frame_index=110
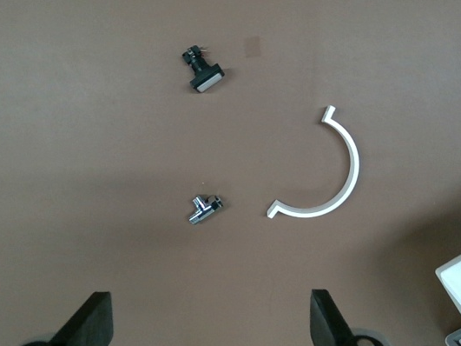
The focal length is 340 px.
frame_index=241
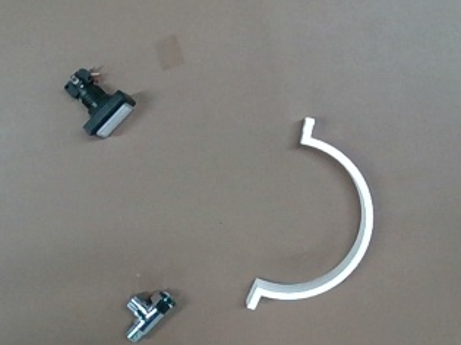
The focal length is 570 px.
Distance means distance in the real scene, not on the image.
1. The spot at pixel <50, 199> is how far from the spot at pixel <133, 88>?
0.140 m.
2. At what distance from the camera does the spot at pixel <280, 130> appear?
0.555 m.
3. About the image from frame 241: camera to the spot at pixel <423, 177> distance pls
0.554 m.
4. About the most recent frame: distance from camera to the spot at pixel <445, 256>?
0.559 m.
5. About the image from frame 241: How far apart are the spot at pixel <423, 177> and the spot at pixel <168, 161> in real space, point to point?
0.248 m.
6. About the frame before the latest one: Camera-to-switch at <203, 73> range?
0.488 m.
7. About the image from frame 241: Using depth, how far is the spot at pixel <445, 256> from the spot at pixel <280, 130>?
0.205 m.
